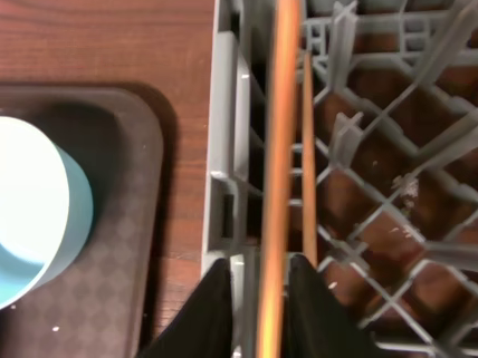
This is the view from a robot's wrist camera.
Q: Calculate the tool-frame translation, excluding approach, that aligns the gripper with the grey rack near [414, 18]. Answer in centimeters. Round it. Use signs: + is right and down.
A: 10, -6
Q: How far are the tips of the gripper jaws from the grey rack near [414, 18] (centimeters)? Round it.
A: 21
